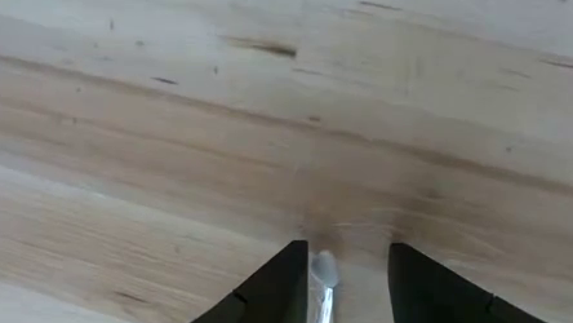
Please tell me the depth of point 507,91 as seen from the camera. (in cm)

~8.6 cm

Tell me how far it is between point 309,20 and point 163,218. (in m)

~0.066 m

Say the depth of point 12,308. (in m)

~0.146 m

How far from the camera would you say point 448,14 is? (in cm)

~8.5 cm

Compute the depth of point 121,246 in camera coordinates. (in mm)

~125 mm

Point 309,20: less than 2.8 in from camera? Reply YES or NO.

NO

